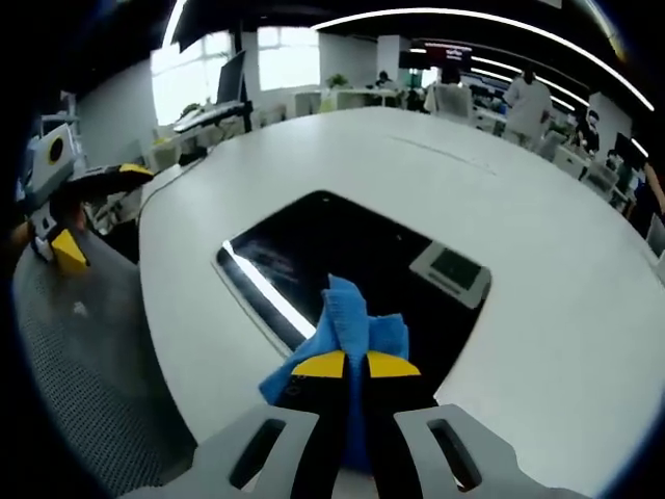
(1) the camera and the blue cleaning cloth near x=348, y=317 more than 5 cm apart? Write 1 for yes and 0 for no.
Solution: 1
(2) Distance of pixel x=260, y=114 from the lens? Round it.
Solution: 410 cm
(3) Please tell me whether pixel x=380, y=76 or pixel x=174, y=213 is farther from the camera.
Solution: pixel x=380, y=76
